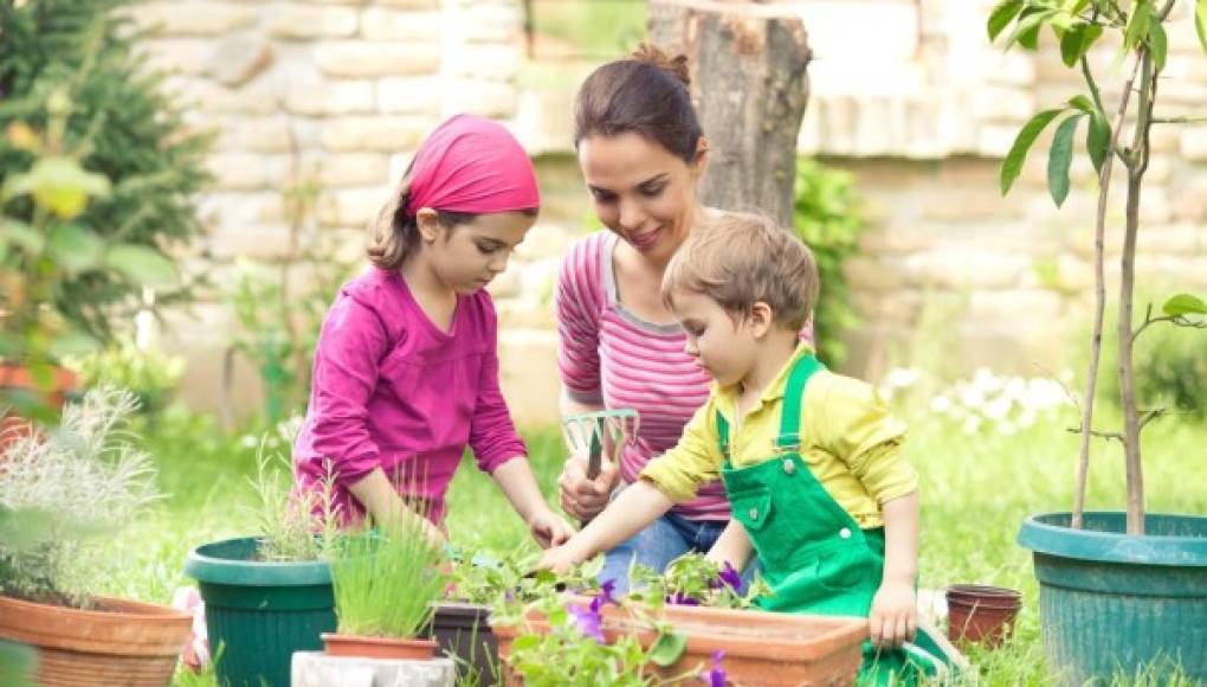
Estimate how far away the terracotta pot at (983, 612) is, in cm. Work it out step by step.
Endpoints: (946, 605), (1021, 605)
True span ~ 15.4 cm
Apparent span = 1021 - 946 = 75 px
Focal length ~ 1790 px
Distance = focal length * true span / apparent span = 1790 * 15.4 / 75 = 367.5 cm
